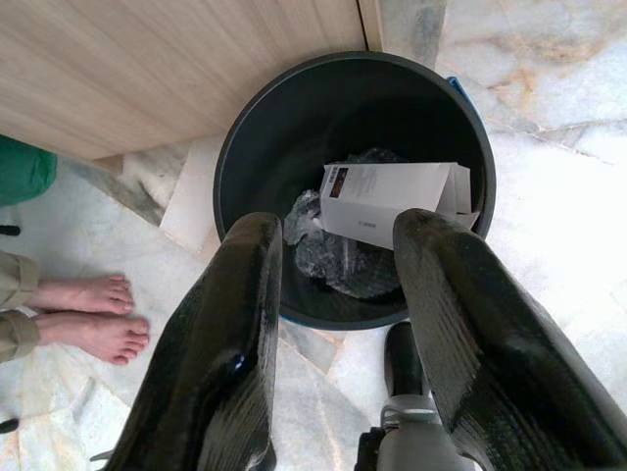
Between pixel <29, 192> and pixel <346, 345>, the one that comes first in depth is pixel <346, 345>.
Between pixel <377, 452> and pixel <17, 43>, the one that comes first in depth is pixel <377, 452>.
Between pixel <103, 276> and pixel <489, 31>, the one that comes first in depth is pixel <489, 31>.
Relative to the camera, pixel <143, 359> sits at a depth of 761 mm.
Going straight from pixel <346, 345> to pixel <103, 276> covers 519 mm.
